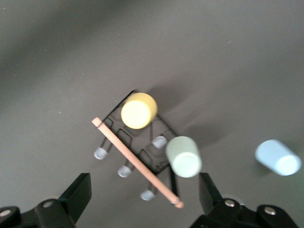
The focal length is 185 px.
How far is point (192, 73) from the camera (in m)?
0.487
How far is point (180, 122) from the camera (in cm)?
51.8
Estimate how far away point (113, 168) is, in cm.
55.0
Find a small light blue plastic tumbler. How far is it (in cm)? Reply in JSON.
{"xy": [278, 158], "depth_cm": 46.0}
